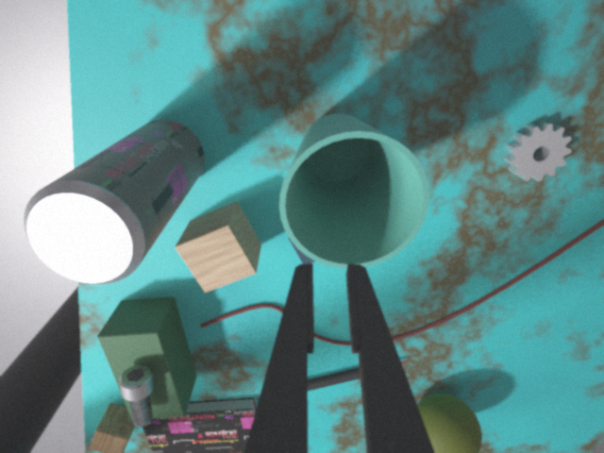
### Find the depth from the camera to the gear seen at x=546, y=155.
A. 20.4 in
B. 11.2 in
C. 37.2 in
B

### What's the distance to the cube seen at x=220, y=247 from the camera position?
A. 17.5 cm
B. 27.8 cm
B

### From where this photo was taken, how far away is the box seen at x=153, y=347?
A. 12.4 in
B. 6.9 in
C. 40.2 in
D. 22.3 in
A

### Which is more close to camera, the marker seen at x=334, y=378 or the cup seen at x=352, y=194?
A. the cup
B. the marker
A

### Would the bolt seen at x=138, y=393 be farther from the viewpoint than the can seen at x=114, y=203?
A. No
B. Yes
B

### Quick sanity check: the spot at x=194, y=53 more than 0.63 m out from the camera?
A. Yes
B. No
B

